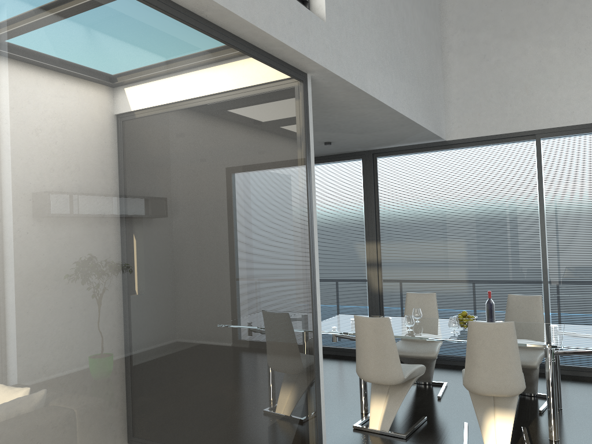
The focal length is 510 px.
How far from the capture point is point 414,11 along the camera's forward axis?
17.0 ft

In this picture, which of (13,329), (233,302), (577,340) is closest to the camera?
(13,329)

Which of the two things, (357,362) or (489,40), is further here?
(489,40)

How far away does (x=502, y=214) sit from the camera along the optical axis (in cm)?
591

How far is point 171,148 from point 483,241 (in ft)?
15.5

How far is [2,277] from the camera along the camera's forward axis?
5.04 feet

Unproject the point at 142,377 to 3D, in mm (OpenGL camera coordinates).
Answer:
(-600, -609, -2003)

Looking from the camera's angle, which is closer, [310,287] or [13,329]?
[13,329]

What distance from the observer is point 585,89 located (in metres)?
5.48

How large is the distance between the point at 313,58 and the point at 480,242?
376 cm

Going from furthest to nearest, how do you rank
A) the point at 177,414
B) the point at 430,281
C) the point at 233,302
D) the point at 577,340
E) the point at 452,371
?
1. the point at 430,281
2. the point at 452,371
3. the point at 577,340
4. the point at 233,302
5. the point at 177,414

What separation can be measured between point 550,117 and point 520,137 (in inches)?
14.2

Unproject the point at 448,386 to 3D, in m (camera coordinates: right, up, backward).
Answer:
(1.59, -1.71, -5.34)

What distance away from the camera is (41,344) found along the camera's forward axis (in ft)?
5.38

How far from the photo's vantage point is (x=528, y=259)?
18.9ft

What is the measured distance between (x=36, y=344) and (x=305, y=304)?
1808 millimetres

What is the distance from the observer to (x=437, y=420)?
4.42 m

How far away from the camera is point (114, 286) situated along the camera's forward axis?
190 centimetres

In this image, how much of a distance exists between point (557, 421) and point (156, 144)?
3.62 m

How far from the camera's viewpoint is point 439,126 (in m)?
5.92

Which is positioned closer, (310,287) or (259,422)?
(259,422)

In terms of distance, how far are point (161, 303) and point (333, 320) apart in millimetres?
3424

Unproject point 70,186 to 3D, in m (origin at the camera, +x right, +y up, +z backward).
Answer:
(-0.77, 0.12, -1.76)
